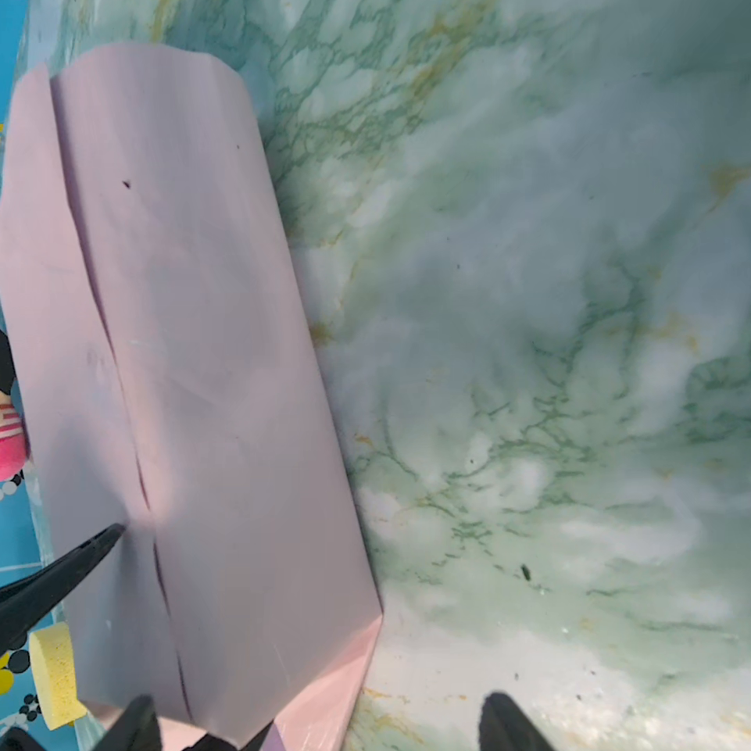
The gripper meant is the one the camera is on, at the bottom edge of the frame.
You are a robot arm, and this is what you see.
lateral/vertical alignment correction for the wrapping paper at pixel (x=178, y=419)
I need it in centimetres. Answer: left 3.9 cm / up 2.0 cm
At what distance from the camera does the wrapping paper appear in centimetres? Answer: about 15.7 cm
